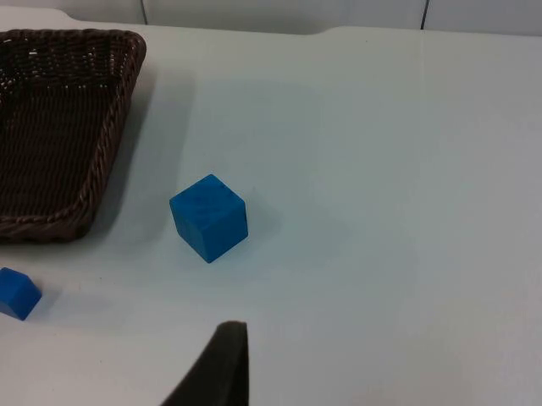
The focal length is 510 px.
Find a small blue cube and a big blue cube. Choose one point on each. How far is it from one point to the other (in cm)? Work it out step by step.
Small blue cube: at (17, 293), depth ≈ 42.7 cm
Big blue cube: at (209, 218), depth ≈ 43.8 cm
Difference in the image plane ≈ 16.7 cm
Depth difference = 43.8 - 42.7 = 1.1 cm
Distance = sqrt(difference in the image plane^2 + depth difference^2) = sqrt(16.7^2 + 1.1^2) = 16.7 cm
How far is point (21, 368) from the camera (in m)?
0.41
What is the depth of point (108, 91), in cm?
61.6
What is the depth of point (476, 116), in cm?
59.1
